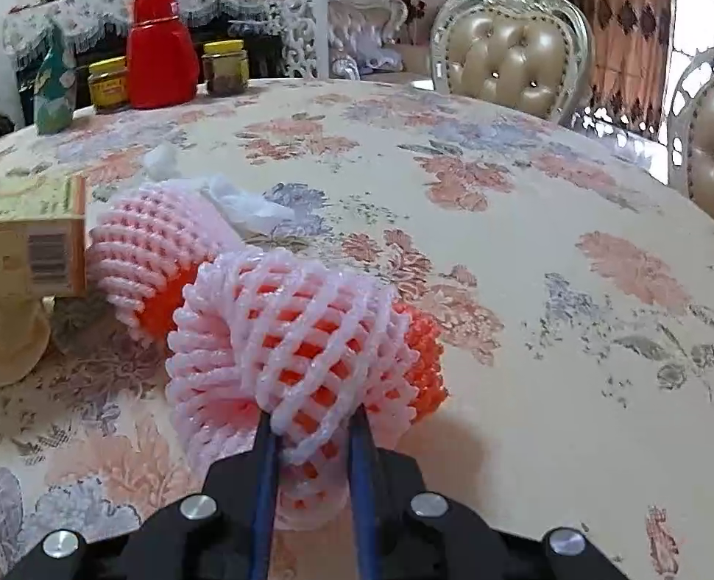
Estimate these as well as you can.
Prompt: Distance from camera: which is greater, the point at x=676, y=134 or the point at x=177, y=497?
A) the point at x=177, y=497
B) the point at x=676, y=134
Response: B) the point at x=676, y=134

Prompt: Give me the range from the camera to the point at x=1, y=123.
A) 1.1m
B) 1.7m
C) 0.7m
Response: B) 1.7m

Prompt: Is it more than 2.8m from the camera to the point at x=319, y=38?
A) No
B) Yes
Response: A) No

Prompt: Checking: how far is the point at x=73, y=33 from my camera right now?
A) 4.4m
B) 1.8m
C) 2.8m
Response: B) 1.8m

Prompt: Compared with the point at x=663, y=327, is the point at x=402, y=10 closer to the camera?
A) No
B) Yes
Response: A) No

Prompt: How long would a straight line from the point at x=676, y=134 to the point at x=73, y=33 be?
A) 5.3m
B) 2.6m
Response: B) 2.6m

